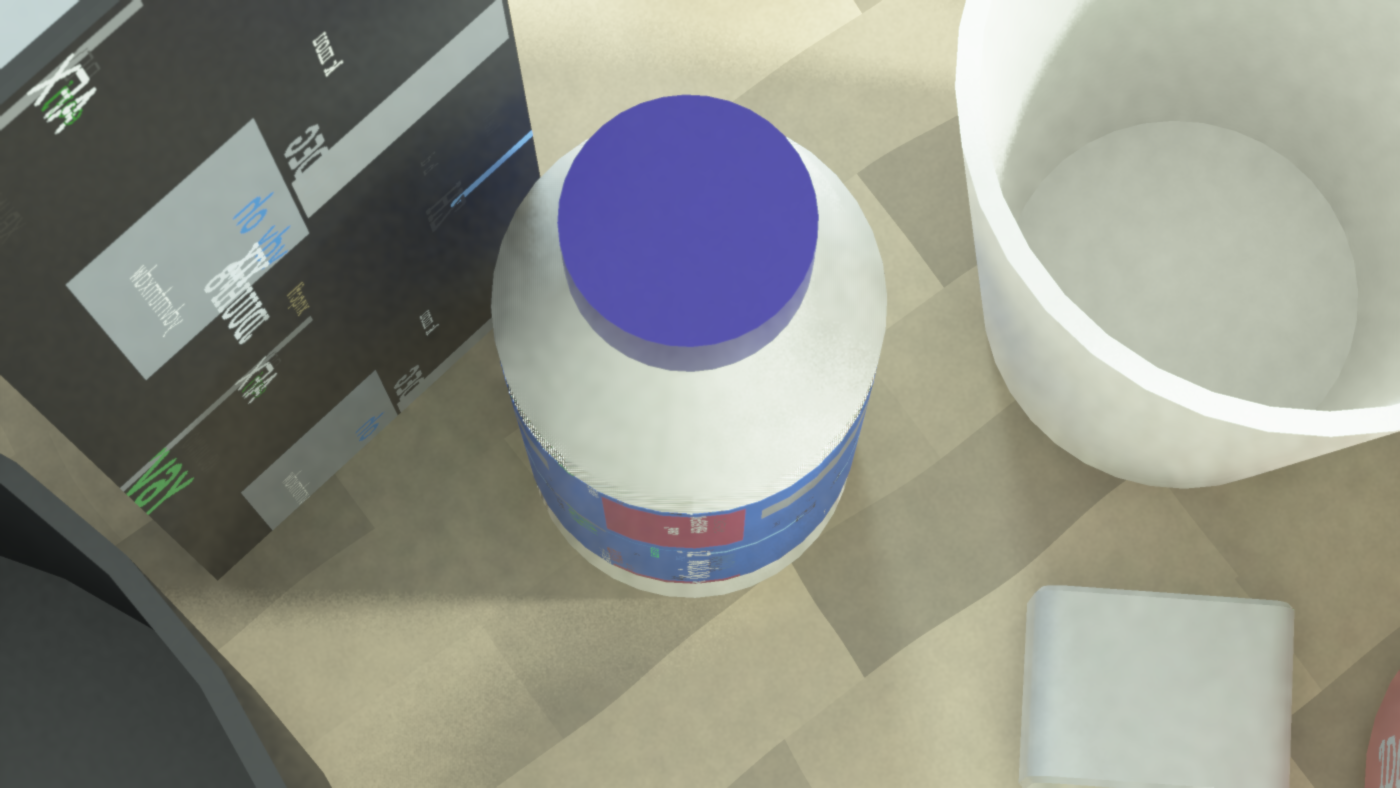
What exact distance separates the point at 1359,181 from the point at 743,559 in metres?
0.113

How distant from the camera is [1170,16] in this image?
1.427 ft

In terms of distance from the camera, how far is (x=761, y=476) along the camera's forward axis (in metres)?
0.372

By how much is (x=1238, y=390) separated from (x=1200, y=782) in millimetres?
64

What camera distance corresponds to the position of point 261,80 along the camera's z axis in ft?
1.006

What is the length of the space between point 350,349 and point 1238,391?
0.141 meters

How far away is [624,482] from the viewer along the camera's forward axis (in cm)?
37.2

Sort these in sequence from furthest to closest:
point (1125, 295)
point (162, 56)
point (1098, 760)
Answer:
point (1125, 295) > point (1098, 760) > point (162, 56)

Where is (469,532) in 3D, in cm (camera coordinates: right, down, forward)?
(-3.6, 2.2, 46.1)

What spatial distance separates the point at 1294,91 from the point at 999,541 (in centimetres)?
8.2

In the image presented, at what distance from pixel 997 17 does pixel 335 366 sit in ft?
0.346

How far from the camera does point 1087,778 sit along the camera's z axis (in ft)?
1.424

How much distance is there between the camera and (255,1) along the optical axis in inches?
11.38

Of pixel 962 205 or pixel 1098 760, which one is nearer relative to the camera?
pixel 1098 760

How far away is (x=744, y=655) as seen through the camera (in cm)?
45.7

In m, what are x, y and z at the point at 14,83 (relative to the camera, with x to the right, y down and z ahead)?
(-0.061, -0.027, 0.263)

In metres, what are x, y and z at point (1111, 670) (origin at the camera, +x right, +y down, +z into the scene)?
(0.061, 0.041, 0.437)

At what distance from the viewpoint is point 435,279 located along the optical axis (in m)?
0.418

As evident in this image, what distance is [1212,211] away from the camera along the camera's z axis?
468 millimetres

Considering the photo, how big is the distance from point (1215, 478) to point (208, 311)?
16.0cm

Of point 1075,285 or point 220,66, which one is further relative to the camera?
point 1075,285

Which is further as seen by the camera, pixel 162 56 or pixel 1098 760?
pixel 1098 760

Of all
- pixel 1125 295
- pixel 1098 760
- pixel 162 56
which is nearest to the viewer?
pixel 162 56
